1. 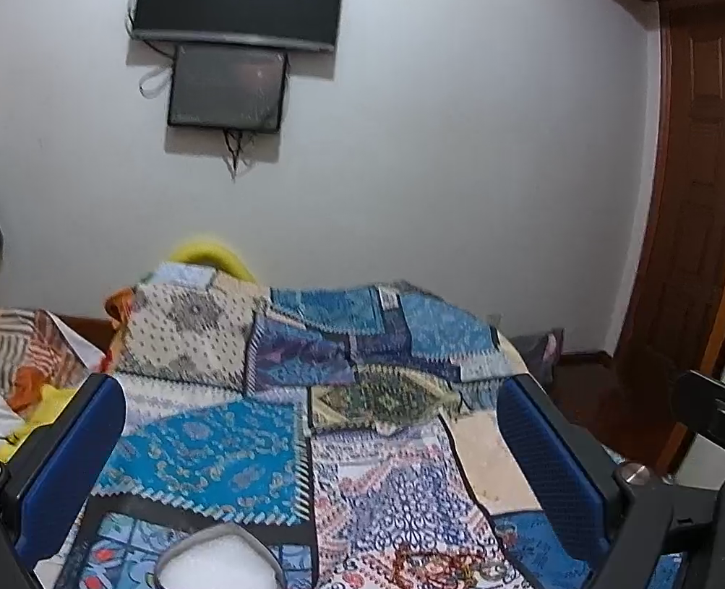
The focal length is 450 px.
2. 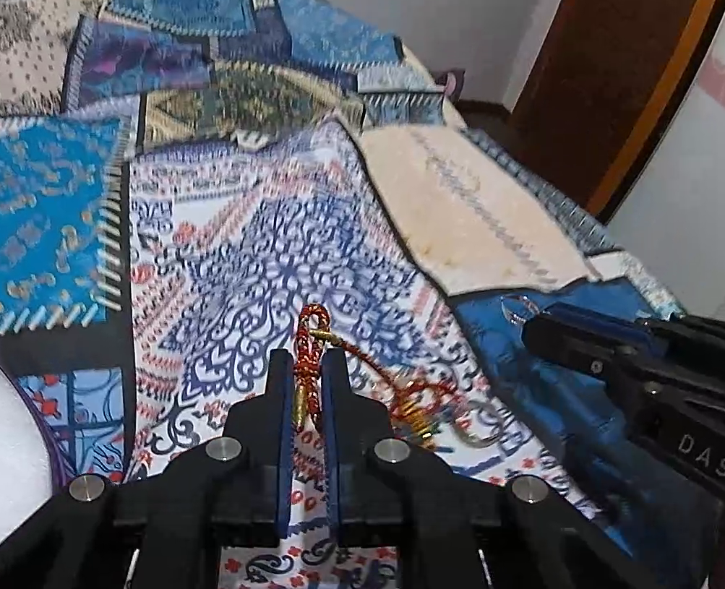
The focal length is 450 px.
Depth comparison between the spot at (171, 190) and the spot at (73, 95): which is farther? spot at (73, 95)
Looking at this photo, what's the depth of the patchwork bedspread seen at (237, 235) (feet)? 0.8
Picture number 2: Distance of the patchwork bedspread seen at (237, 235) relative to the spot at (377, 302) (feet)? 0.3
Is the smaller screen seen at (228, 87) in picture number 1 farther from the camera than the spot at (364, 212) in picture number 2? yes
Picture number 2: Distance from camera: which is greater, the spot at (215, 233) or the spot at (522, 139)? spot at (522, 139)
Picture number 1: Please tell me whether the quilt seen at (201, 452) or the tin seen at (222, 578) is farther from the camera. quilt
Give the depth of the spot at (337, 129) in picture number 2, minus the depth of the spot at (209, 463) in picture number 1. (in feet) -0.4
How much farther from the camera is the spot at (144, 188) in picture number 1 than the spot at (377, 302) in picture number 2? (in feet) 4.0
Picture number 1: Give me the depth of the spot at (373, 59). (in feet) 4.9
